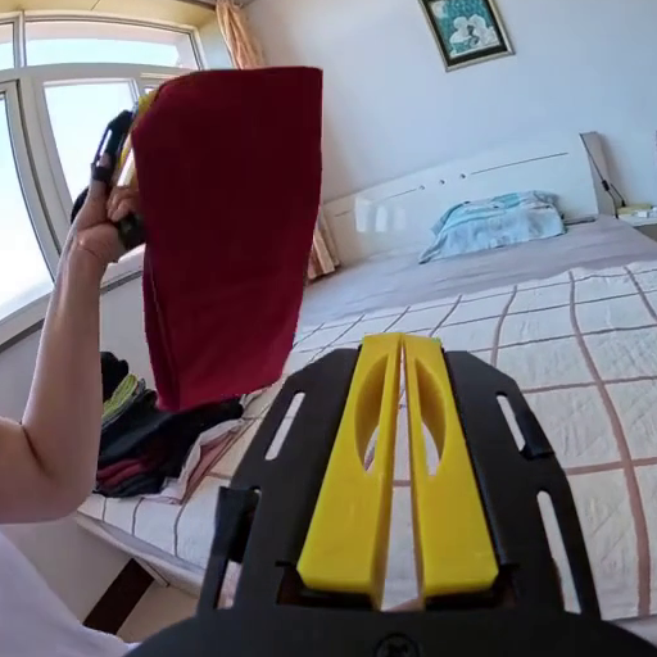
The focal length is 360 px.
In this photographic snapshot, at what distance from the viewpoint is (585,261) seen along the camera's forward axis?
3.639ft

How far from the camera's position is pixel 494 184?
7.057 feet

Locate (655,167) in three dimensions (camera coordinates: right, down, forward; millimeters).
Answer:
(1983, -1160, 1579)

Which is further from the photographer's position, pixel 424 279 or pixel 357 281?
pixel 357 281

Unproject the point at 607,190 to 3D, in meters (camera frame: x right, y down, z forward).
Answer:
(1.701, -0.970, 1.777)

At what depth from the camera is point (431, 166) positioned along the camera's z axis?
2.340 metres

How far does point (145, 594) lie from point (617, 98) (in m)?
3.867

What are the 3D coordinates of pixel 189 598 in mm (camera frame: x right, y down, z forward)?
(-669, 1109, 1243)

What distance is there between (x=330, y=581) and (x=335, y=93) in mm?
3043

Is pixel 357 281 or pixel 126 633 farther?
pixel 357 281

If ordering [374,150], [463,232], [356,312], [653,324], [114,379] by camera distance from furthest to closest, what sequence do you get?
[374,150], [463,232], [356,312], [114,379], [653,324]

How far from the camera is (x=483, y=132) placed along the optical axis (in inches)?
82.65

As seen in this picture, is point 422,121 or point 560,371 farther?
point 422,121

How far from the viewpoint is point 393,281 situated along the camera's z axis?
1.866 meters

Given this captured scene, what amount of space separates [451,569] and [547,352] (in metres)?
0.756

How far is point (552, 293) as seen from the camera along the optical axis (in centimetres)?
95.4

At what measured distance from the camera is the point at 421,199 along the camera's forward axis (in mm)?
2443

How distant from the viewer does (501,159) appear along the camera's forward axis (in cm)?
208.8

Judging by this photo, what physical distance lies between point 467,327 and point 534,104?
1.969 meters

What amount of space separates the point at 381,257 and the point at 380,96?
1.192 meters

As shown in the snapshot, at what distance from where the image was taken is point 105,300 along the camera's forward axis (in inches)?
59.24

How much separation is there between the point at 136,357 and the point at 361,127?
6.965 ft

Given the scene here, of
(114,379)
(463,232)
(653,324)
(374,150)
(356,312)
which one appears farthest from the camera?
(374,150)
